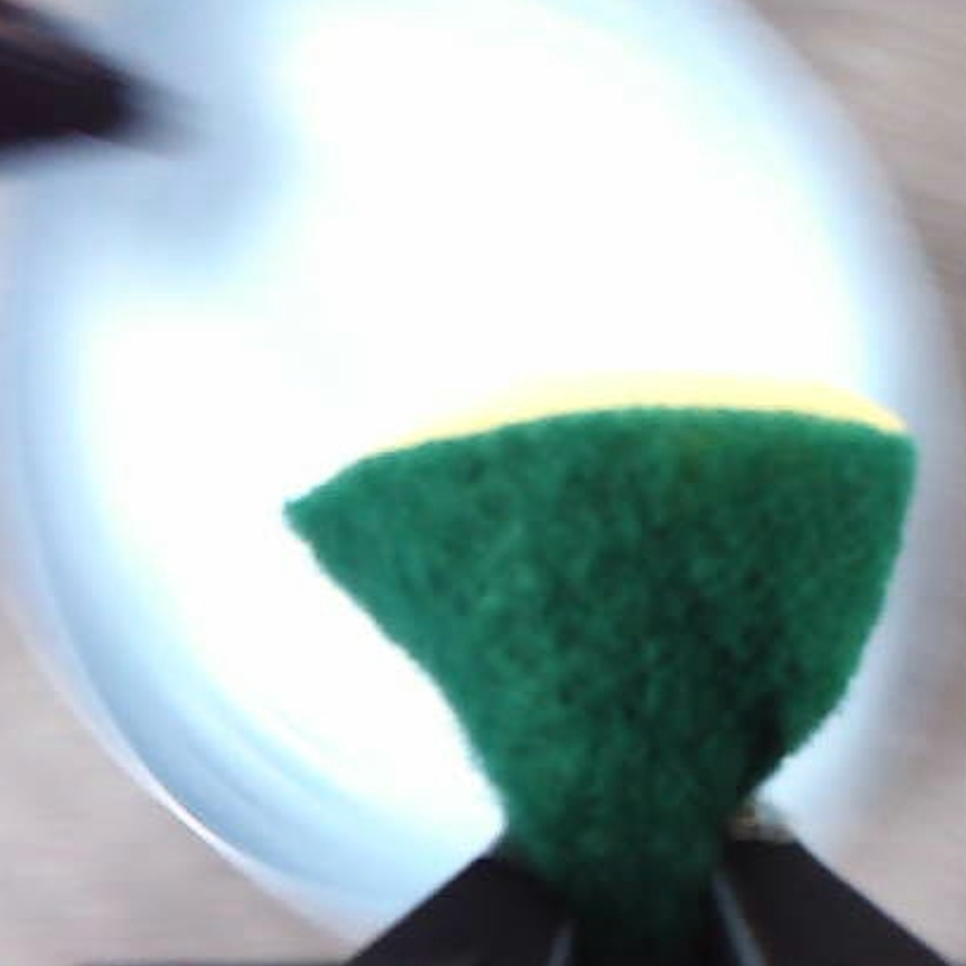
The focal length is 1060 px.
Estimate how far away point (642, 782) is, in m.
0.091
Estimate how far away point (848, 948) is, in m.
0.083
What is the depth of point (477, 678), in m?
0.093
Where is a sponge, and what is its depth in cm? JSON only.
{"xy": [635, 588], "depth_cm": 9.0}
